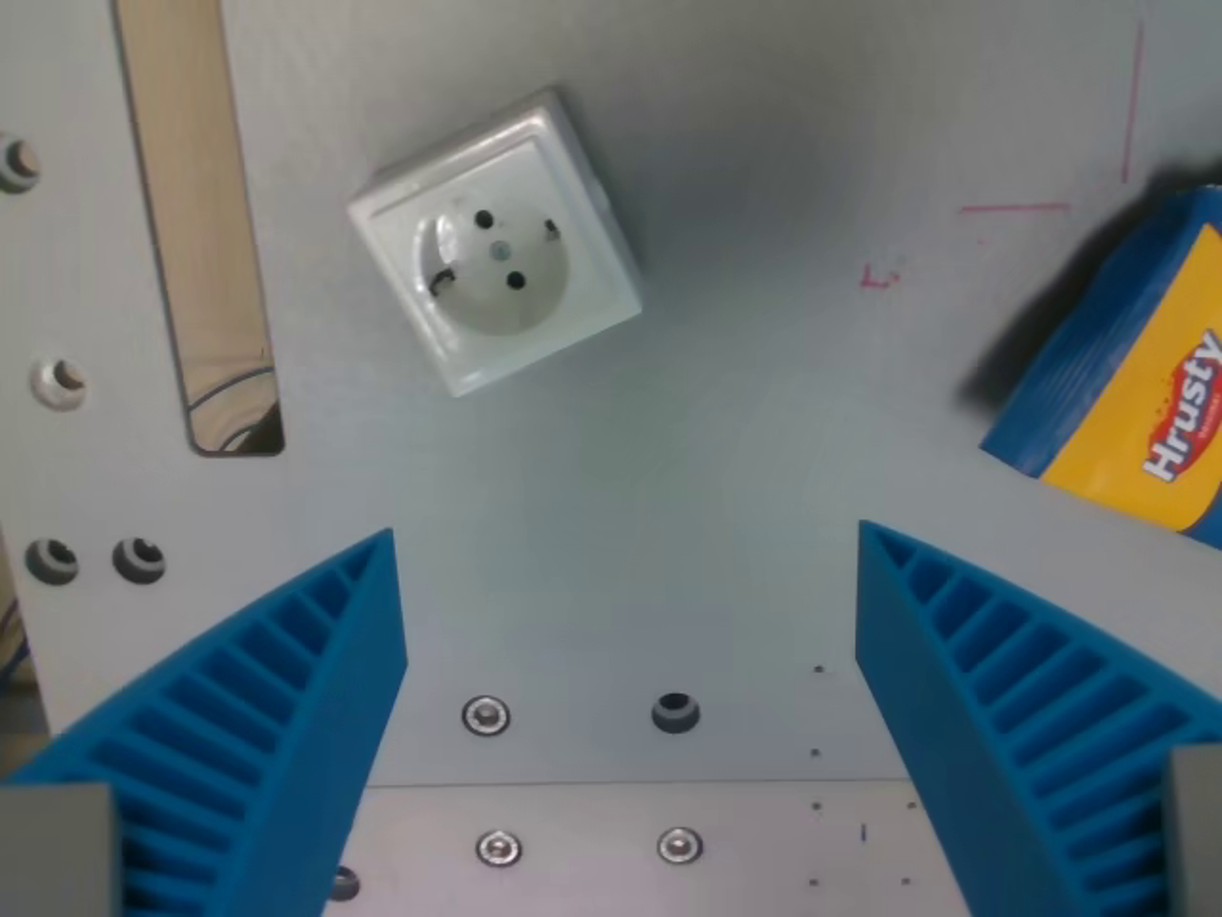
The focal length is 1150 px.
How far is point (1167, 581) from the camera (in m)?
0.405
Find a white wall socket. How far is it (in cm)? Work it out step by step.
Position in the image: (493, 239)
Edges: (447, 144), (552, 353)
Apparent size = sqrt((552 - 447)**2 + (353 - 144)**2) = 234 px
True size ~ 6.2 cm
Depth = focal length * true size / apparent size = 1150 * 6.2 / 234 = 30.5 cm
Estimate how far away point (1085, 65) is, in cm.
34.2
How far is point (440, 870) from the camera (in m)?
0.451
